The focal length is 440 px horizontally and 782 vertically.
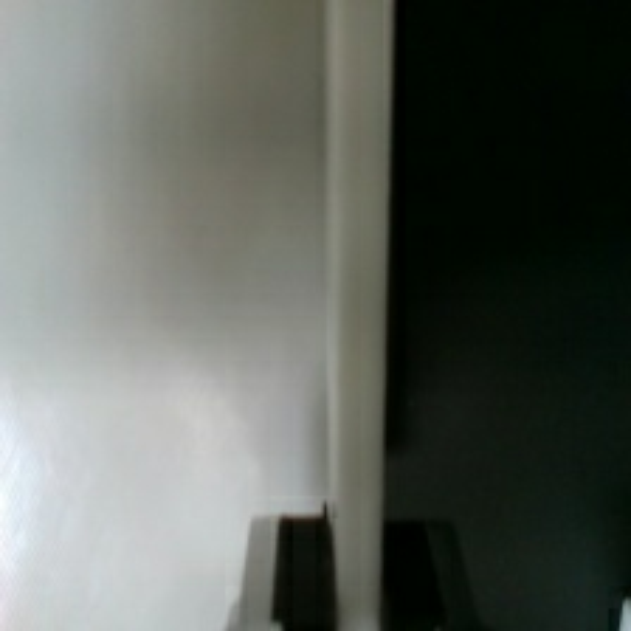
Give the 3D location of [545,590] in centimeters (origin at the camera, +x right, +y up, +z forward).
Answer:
(5.3, -3.7, 10.6)

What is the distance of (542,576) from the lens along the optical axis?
105mm

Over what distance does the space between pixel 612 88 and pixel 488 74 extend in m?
0.024

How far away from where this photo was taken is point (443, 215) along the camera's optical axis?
0.087 m

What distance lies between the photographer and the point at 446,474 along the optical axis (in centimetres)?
9.8

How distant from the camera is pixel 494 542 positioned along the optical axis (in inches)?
4.03

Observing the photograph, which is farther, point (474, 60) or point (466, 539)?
point (466, 539)

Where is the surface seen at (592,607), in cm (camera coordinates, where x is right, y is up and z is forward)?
(6.6, -4.0, 10.8)

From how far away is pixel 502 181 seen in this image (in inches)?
3.41

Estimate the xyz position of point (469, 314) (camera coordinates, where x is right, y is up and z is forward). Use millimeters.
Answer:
(30, 0, 91)

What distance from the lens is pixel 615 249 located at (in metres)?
0.090

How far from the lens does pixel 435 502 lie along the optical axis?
100 millimetres

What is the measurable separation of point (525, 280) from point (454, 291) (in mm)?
14

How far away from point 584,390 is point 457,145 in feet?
0.139

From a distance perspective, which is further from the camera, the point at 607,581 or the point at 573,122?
the point at 607,581

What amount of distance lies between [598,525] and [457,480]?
1.37 inches

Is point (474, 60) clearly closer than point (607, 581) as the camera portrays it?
Yes

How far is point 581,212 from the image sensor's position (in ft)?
0.290

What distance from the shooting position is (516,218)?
3.47 inches
